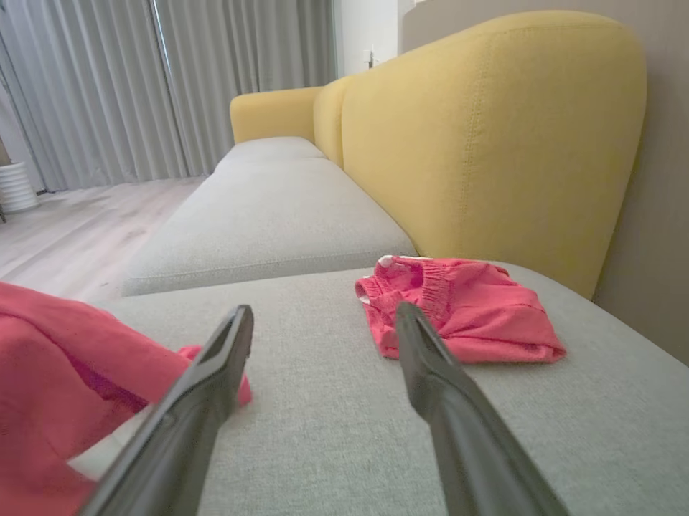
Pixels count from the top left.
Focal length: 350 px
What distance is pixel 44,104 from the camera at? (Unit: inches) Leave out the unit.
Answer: 121.5
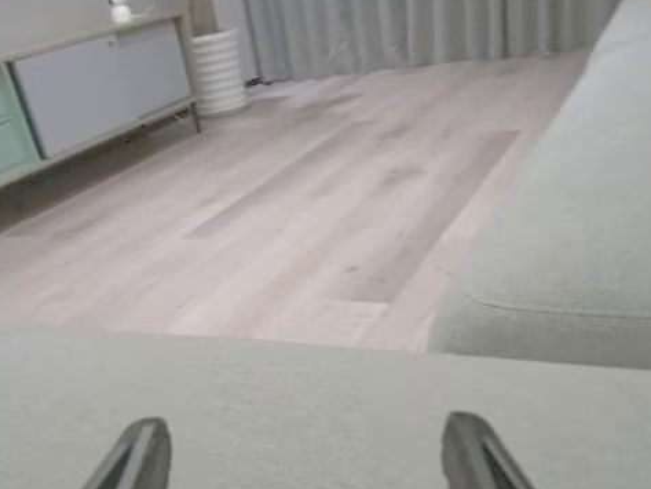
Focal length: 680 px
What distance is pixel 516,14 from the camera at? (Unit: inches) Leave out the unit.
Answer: 138.9
